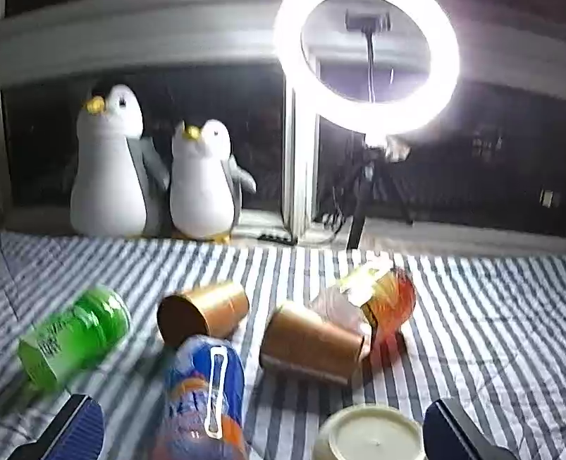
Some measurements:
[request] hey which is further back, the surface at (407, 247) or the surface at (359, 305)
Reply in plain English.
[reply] The surface at (407, 247).
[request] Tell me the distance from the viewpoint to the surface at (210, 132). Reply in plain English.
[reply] Estimated at 70.5 cm.
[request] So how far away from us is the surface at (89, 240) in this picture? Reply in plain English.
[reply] About 71.8 cm.
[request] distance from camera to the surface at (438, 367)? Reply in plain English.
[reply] Maybe 42.9 cm.
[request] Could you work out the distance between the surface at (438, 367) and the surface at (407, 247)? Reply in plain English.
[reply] Best guess: 36.1 cm.
